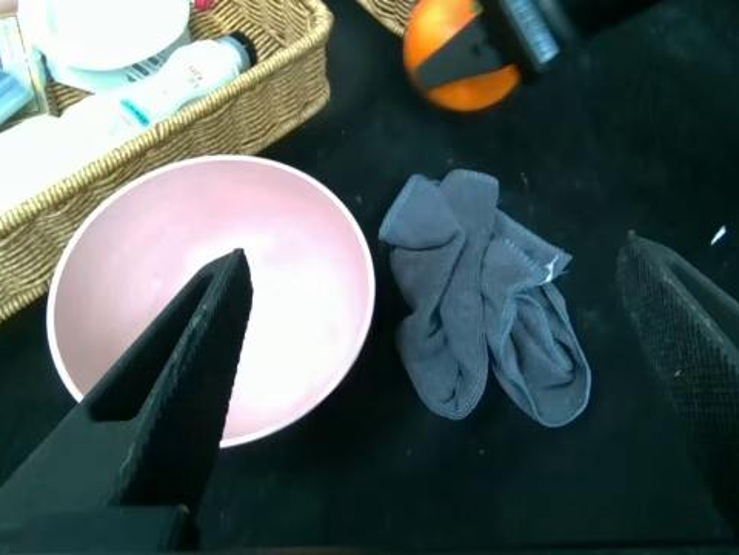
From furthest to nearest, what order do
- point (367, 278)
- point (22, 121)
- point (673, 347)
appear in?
point (22, 121) > point (367, 278) > point (673, 347)

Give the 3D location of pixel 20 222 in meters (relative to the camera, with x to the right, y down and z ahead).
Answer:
(-0.172, -0.027, 0.252)

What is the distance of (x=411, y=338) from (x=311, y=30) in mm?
203

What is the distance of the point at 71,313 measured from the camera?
0.787ft

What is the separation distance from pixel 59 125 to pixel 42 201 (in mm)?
68

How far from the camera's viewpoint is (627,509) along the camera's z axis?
0.266 meters

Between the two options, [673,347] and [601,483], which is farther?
[601,483]

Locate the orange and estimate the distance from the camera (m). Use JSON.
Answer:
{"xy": [474, 94], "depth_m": 0.287}

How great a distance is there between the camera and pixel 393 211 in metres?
0.297

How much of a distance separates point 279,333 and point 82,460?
223mm

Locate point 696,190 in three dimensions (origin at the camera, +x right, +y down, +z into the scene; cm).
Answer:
(24.6, -6.5, 35.8)

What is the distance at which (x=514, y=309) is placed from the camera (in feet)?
0.837

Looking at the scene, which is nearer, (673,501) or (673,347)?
(673,347)

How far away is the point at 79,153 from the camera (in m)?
0.289

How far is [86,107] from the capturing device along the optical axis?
0.974 ft

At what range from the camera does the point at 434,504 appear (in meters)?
0.264

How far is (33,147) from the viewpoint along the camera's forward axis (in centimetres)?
29.1

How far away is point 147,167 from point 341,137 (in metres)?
0.133
